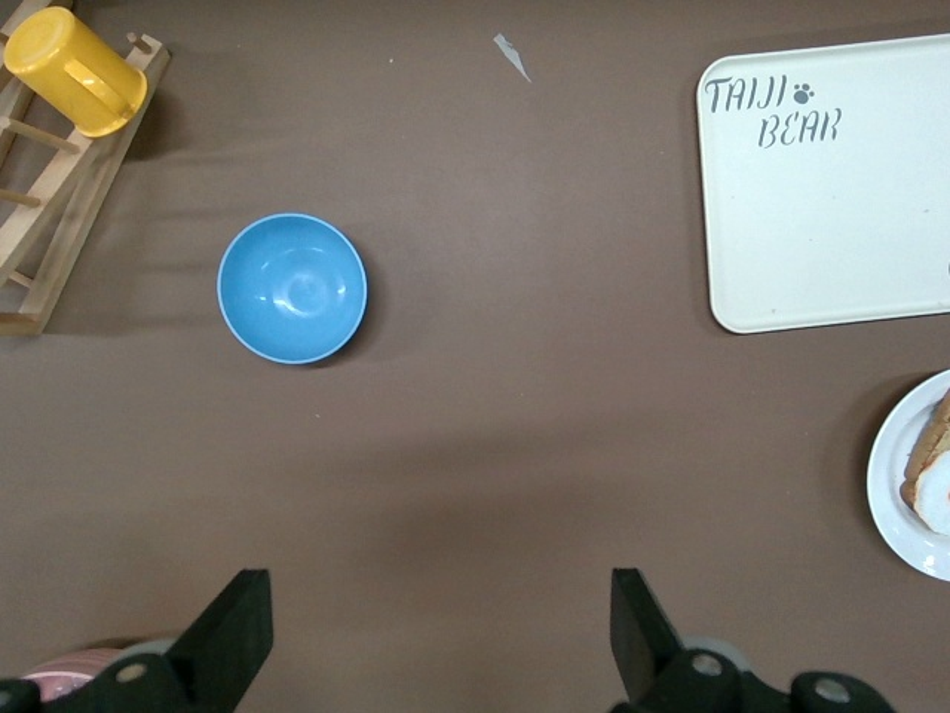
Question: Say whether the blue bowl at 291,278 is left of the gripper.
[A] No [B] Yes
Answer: B

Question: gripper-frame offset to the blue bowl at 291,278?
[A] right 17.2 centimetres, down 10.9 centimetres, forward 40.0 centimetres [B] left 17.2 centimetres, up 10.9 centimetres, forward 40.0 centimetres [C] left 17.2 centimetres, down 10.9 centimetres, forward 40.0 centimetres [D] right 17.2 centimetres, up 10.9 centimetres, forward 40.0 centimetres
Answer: B

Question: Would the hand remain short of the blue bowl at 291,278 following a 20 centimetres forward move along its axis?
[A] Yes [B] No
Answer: A

